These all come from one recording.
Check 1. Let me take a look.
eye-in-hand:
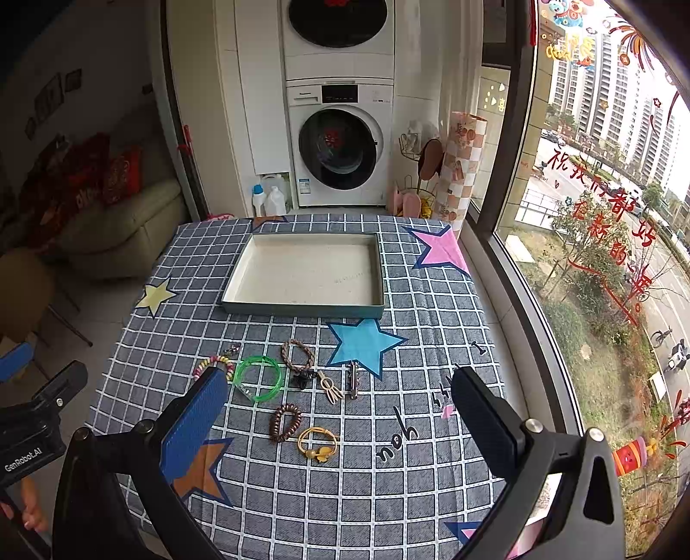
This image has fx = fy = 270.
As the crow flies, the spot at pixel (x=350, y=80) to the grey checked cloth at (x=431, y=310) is 131.4 cm.
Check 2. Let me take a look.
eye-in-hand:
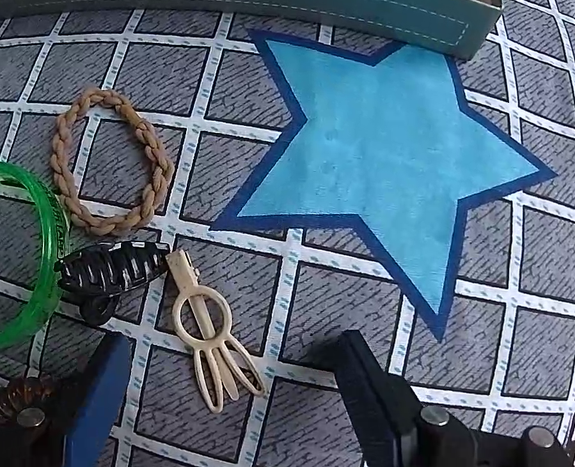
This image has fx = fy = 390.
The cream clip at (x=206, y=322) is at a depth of 12.2 cm.
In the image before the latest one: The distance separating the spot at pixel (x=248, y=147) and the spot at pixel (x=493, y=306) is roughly 163.5 cm.
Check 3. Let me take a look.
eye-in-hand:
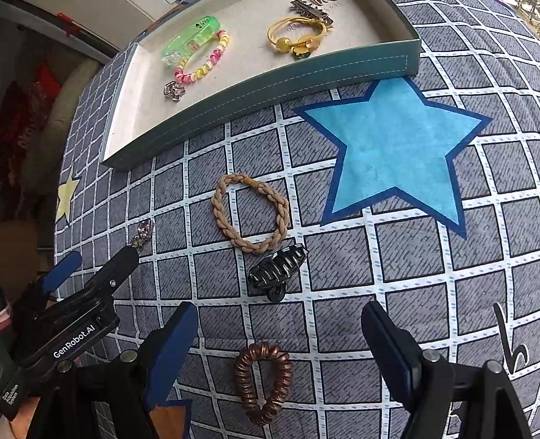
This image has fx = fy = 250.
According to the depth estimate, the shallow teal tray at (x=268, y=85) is 14.7 cm from the camera.
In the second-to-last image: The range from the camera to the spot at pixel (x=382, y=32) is 14.5 cm.
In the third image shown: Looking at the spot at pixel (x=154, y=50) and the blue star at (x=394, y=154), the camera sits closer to the blue star at (x=394, y=154).
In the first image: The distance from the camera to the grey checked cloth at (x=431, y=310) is 46.1 cm.
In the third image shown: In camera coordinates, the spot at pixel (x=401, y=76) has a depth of 13.4 cm.
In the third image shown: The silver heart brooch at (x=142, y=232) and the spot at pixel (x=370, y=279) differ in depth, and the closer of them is the spot at pixel (x=370, y=279).
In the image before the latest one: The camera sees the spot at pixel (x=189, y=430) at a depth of 11.8 cm.
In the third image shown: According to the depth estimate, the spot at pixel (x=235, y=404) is 14.6 cm from the camera.
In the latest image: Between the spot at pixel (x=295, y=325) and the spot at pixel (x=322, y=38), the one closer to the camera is the spot at pixel (x=295, y=325).
